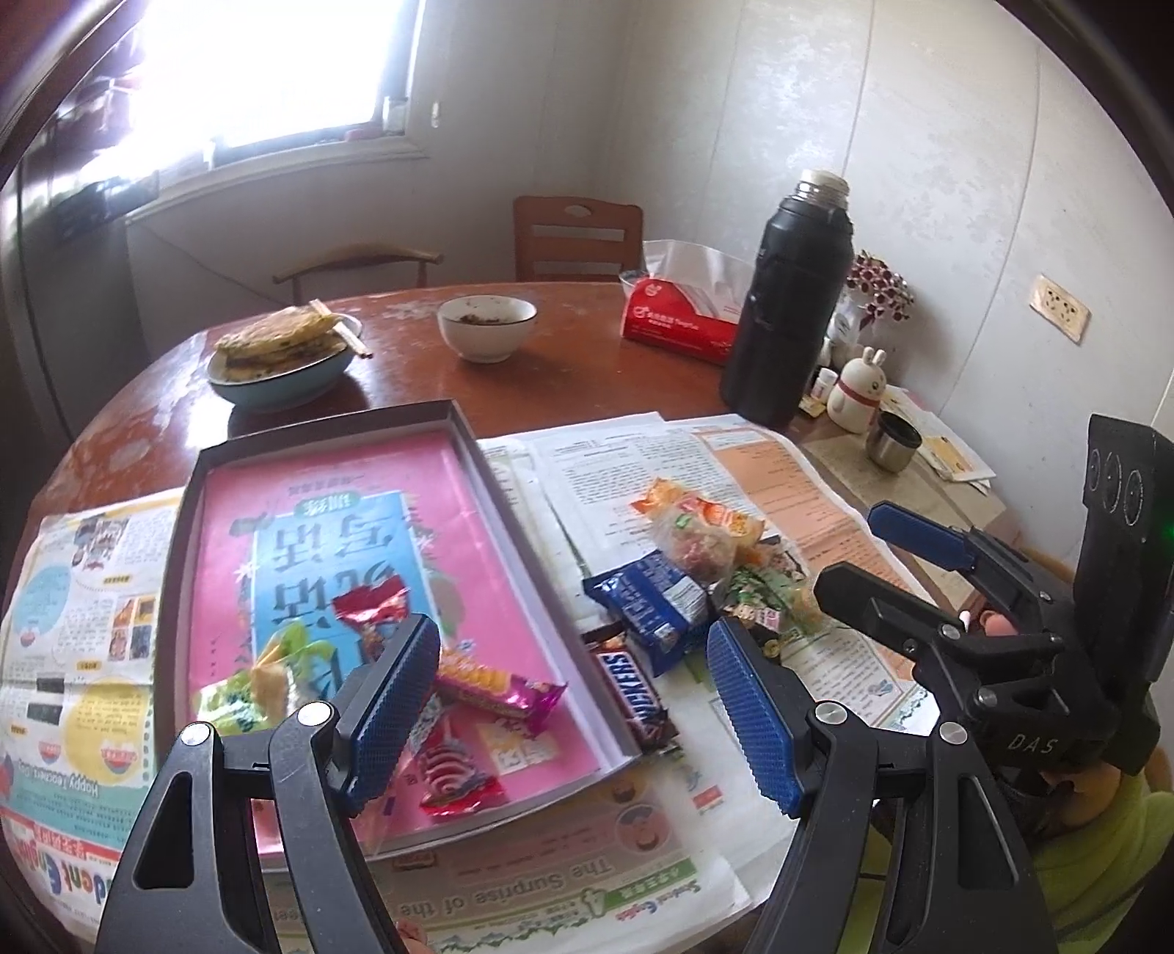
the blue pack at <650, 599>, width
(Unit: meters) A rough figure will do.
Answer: ~0.06m
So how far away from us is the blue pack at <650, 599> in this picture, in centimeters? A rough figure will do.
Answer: ~26cm
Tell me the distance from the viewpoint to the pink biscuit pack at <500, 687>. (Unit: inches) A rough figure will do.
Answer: ~8in
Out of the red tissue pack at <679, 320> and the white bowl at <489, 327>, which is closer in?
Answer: the white bowl
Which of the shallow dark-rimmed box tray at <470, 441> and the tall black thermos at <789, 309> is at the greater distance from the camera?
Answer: the tall black thermos
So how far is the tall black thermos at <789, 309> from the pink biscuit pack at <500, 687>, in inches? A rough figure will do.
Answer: ~17in
